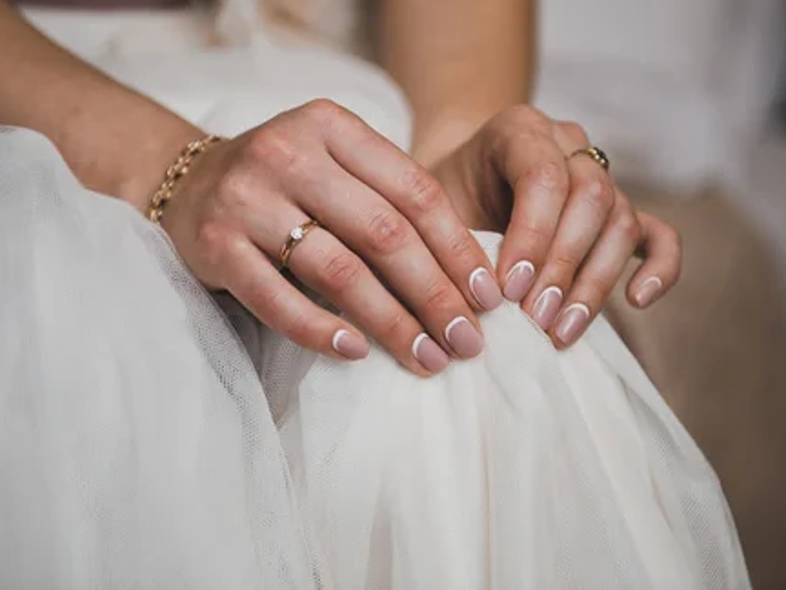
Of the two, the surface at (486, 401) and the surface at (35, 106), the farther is the surface at (35, 106).
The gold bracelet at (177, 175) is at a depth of 77 centimetres.
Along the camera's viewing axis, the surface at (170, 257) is 73 centimetres out.
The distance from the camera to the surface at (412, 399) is 69 centimetres.
